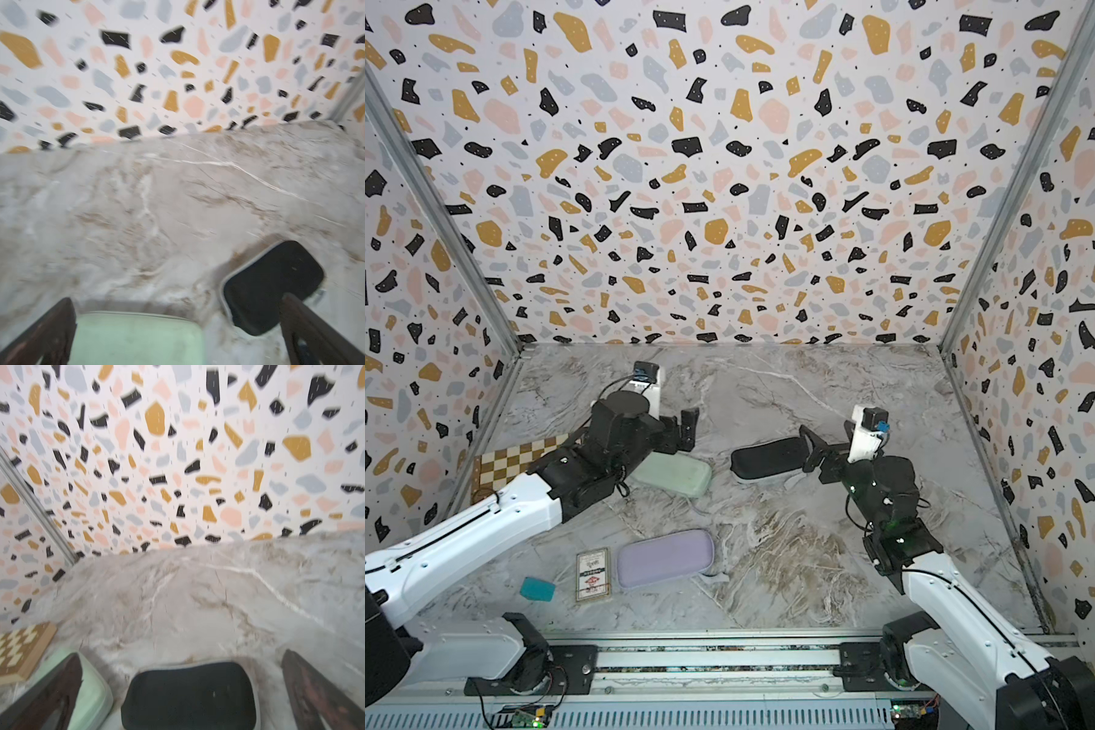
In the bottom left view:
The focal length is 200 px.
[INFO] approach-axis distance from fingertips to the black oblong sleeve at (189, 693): 9.6 cm.
